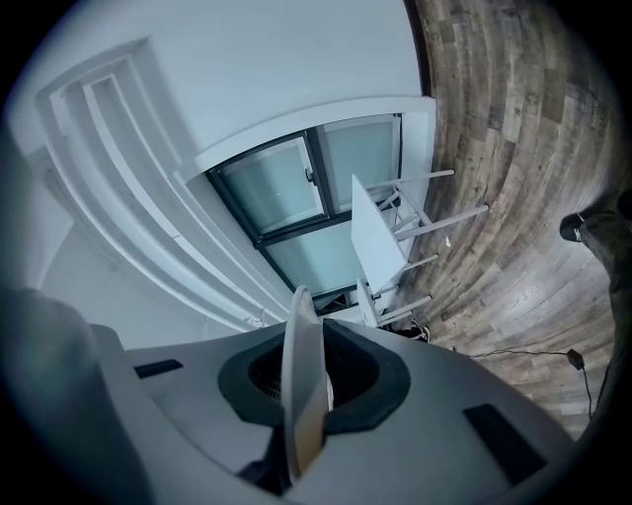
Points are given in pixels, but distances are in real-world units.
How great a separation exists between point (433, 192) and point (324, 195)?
0.96 meters

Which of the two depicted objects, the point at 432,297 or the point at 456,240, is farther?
the point at 432,297

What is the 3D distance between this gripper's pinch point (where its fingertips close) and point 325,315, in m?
3.53

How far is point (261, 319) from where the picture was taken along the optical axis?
1.58 meters

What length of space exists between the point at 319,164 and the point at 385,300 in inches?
120.70

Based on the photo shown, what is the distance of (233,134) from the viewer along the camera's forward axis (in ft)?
2.10

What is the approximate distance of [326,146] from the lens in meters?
1.05

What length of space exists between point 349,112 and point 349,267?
1.96 m

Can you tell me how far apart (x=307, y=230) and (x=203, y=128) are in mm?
1188

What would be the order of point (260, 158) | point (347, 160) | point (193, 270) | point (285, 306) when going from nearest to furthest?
point (193, 270), point (260, 158), point (347, 160), point (285, 306)

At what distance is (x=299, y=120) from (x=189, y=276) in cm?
125.4

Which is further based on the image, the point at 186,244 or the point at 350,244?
the point at 350,244

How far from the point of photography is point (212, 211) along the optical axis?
988 mm

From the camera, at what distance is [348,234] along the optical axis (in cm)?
177.5

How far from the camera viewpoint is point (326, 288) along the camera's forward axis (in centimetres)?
263.1

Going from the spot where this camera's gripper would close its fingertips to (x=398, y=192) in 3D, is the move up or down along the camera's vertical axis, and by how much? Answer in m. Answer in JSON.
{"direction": "up", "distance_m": 0.368}

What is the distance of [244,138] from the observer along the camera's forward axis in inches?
25.72

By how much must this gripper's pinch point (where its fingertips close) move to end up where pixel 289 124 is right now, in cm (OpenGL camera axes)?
(-14.5, 72.3, -54.9)

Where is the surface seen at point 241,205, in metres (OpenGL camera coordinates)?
(-0.710, 0.406, -1.262)

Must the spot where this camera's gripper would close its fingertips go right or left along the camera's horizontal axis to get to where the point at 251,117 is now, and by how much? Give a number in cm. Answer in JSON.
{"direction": "left", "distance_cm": 34.9}

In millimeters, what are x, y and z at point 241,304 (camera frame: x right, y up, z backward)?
(-759, -545, -1332)

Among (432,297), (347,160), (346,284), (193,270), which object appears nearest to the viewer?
(193,270)

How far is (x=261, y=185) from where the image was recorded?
1.18 m

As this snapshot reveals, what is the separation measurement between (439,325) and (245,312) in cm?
218.4

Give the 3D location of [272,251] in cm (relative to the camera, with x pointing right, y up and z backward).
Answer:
(-55.8, -2.0, -175.6)

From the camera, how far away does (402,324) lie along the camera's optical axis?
2.48 m

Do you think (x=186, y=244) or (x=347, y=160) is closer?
(x=186, y=244)
